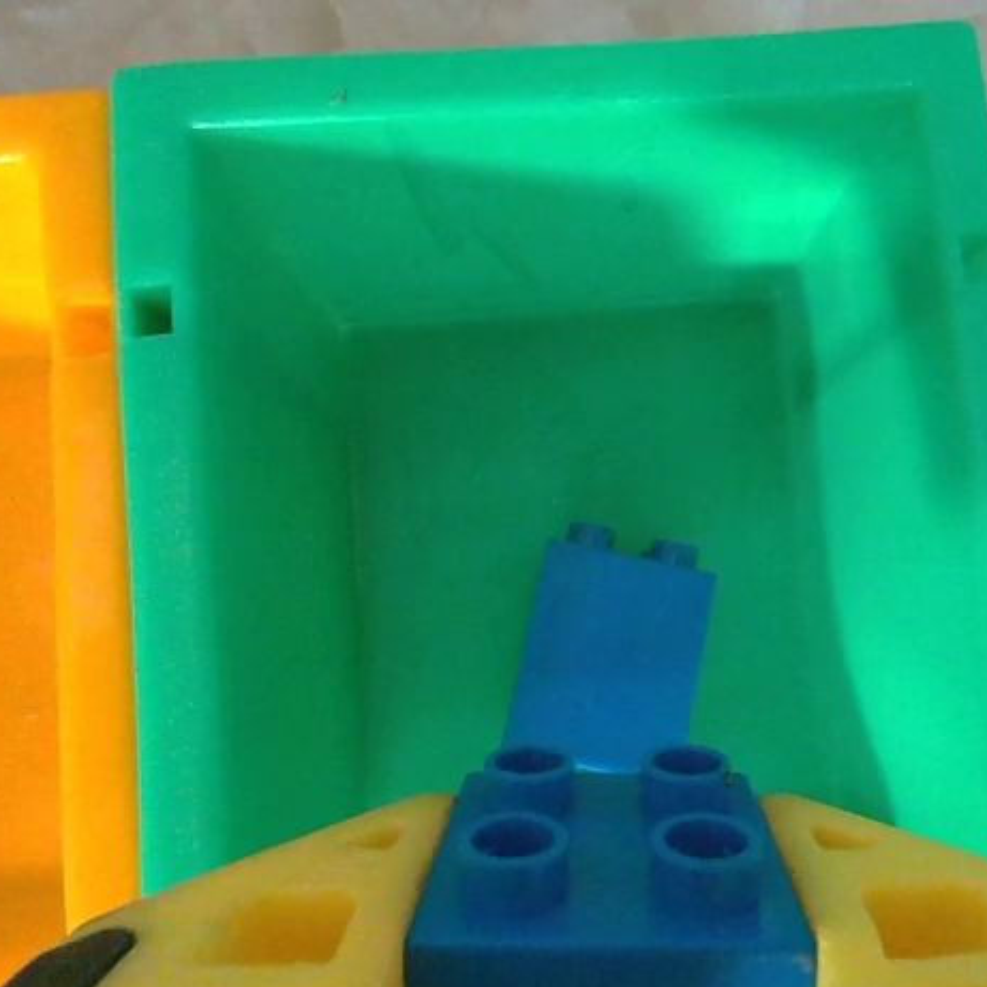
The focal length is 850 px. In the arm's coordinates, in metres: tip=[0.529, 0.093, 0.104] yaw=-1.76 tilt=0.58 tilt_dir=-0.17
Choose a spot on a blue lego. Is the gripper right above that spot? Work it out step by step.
Blue lego: pixel (632, 908)
Where the gripper would land: (592, 841)
Error right in the picture ≈ 0.003 m
Error up in the picture ≈ 0.001 m
Picture right, in the arm's axes = (cos(yaw), sin(yaw)) = (cos(-1.76), sin(-1.76)) = (-0.188, -0.982)
Picture up, in the arm's axes = (-sin(yaw), cos(yaw)) = (0.982, -0.188)
Move = error right · picture right + error up · picture up = 0.003 · (-0.188, -0.982) + 0.001 · (0.982, -0.188) = (0.000, -0.003) m
New position = tip + move = (0.529, 0.093) + (0.000, -0.003) = (0.529, 0.090) m
Length of the move = √(0.000² + (-0.003)²) = 0.003 m
Lined up (within 0.02 m)? 0.003 < 0.02, so yes
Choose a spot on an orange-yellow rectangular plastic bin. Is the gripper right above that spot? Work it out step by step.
Orange-yellow rectangular plastic bin: pixel (18, 711)
Where the gripper would land: (592, 841)
Error right in the picture ≈ -0.122 m
Error up in the picture ≈ 0.006 m
Picture right, in the arm's axes = (cos(yaw), sin(yaw)) = (cos(-1.76), sin(-1.76)) = (-0.188, -0.982)
Picture up, in the arm's axes = (-sin(yaw), cos(yaw)) = (0.982, -0.188)
Move = error right · picture right + error up · picture up = -0.122 · (-0.188, -0.982) + 0.006 · (0.982, -0.188) = (0.029, 0.119) m
New position = tip + move = (0.529, 0.093) + (0.029, 0.119) = (0.558, 0.212) m
Length of the move = √(0.029² + 0.119²) = 0.122 m
Lined up (within 0.02 m)? 0.122 ≥ 0.02, so no
